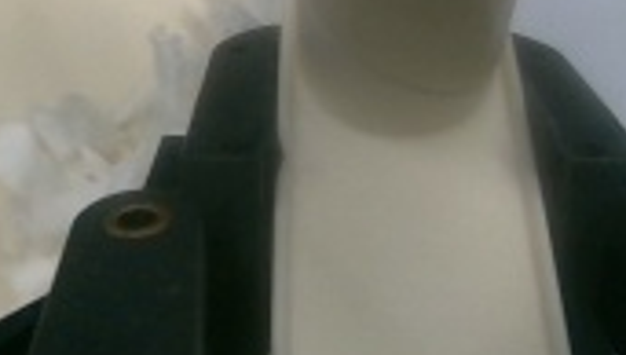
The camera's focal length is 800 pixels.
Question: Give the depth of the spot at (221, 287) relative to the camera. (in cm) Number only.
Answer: 7.9

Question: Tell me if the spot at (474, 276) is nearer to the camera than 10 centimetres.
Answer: Yep.

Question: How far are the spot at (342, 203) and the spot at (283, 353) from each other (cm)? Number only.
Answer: 1.7

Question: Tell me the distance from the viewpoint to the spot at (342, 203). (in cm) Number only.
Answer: 8.4

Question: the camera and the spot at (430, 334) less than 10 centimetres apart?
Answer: Yep.

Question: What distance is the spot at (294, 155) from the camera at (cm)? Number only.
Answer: 8.8

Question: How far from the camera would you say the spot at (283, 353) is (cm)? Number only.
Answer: 7.5

